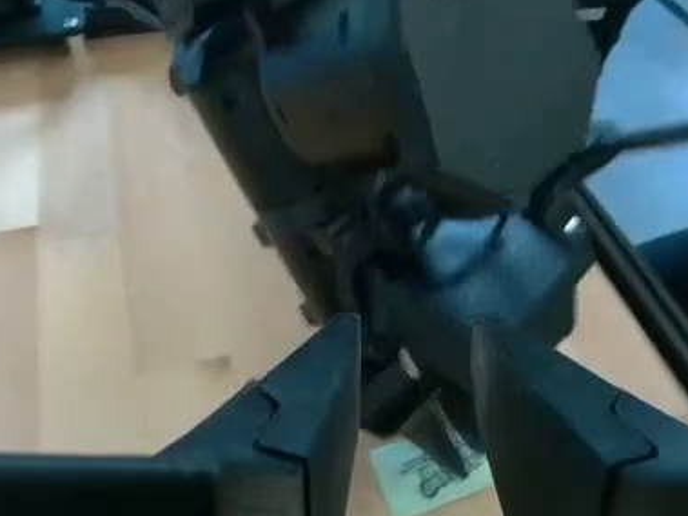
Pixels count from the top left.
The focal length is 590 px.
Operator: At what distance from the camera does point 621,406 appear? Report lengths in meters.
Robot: 0.070 m
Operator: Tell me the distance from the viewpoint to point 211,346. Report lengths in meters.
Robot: 0.313 m
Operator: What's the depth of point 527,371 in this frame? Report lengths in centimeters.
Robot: 8.0 cm
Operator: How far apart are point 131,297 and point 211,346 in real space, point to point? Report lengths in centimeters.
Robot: 5.5 cm
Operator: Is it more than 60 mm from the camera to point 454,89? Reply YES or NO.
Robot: YES
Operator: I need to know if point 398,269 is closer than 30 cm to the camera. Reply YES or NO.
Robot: YES
